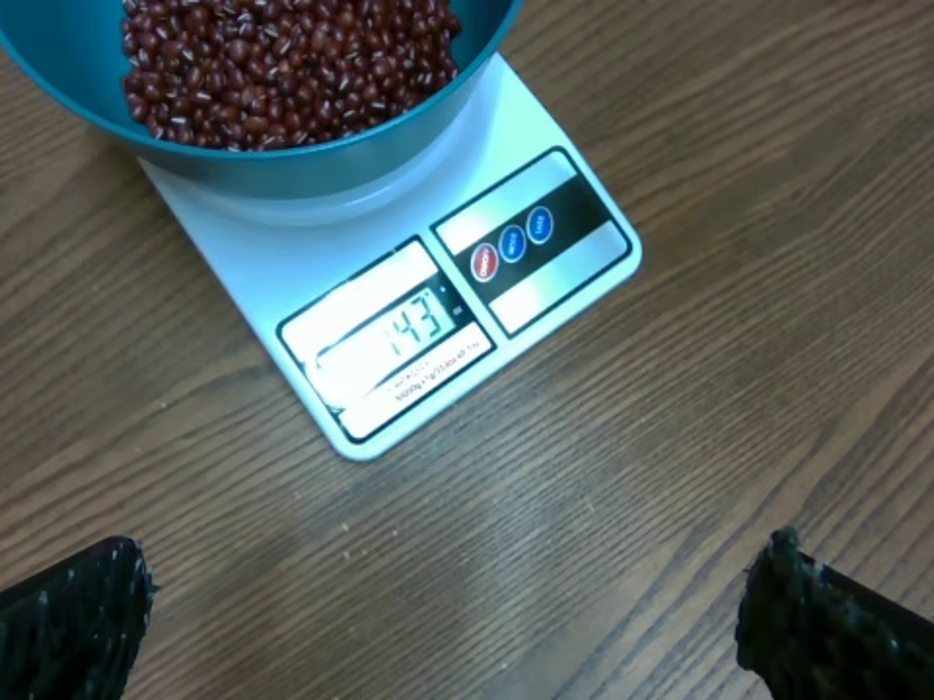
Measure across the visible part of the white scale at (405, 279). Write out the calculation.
Real size ≈ 15.0 cm
Edges: (247, 318), (548, 113)
Apparent size = √((548 - 247)² + (318 - 113)²) = 364 px
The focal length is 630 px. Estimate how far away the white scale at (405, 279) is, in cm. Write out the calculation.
Distance = focal length · real size / apparent size = 630 · 15.0 / 364 = 26.0 cm
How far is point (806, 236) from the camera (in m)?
0.288
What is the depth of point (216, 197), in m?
0.228
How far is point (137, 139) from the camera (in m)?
0.165
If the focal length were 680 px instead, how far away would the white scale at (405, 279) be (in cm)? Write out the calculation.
Distance = focal length · real size / apparent size = 680 · 15.0 / 364 = 28.0 cm
